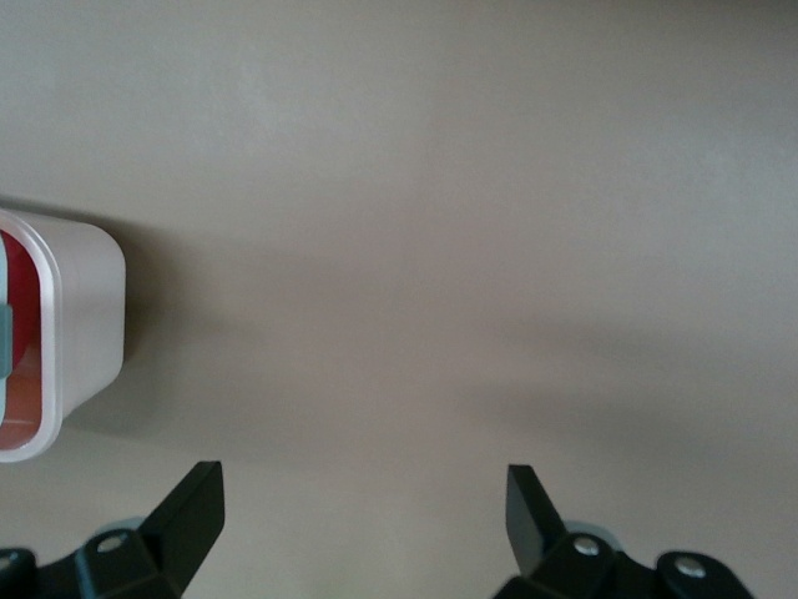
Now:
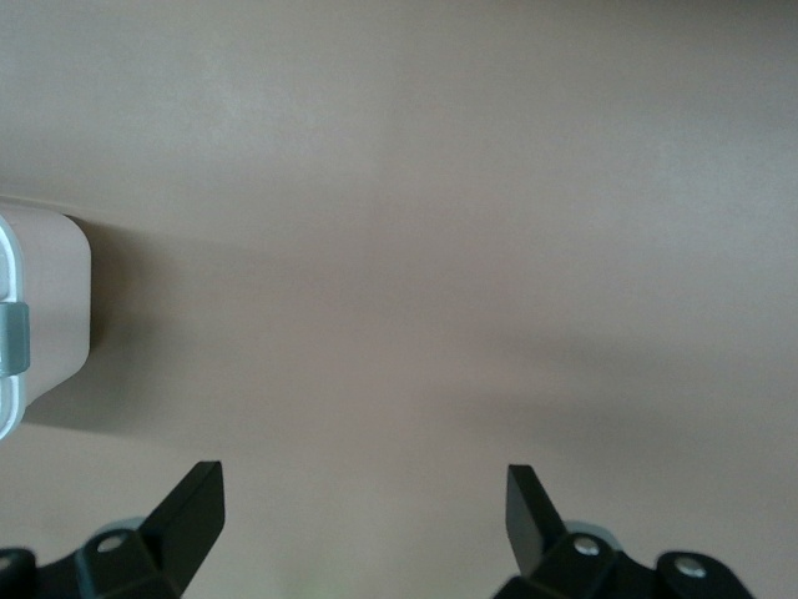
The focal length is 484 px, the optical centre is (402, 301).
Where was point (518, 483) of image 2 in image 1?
on the gripper
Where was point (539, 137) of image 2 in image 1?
[584, 153]
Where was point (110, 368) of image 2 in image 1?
[143, 376]
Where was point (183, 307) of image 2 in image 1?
[215, 319]
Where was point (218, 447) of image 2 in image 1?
[246, 452]
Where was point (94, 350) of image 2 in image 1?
[129, 358]
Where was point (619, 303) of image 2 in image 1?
[664, 328]
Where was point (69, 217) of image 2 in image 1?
[105, 230]
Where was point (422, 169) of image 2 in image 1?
[459, 184]
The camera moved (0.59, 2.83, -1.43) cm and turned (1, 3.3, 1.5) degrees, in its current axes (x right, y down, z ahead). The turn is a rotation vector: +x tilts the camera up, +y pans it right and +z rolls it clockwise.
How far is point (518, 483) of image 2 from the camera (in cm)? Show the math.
Same point in image 1: it moves with the camera, so can't triangulate
Estimated depth ≈ 13.3 cm
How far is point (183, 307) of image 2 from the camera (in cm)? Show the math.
Same point in image 1: (215, 319)
Lens distortion: small
With the camera's turn undone = (215, 319) rotated by (-1, -3.3, -1.5) degrees = (183, 333)
Shift in y = 333 - 307 = 26 px
Pixels from centre = 333 - 301 = 32 px
Depth = (focal length * move down - pixels from centre * move ahead) / shift = (484 * 2.83 - 32 * (-1.43)) / 26 = (1369.72 - (-45.76)) / 26 = 1415.48 / 26 = 54.4 cm
